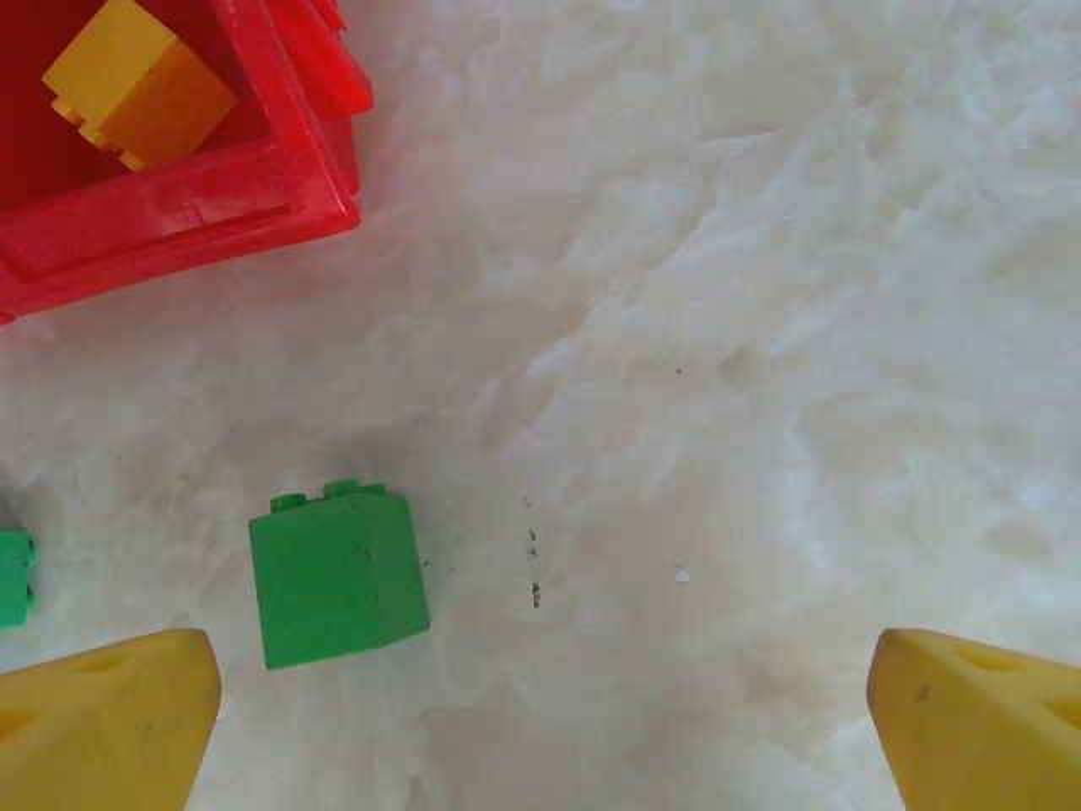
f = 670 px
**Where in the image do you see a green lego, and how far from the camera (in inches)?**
(338, 578), 6 in

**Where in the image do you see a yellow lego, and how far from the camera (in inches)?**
(139, 78), 8 in

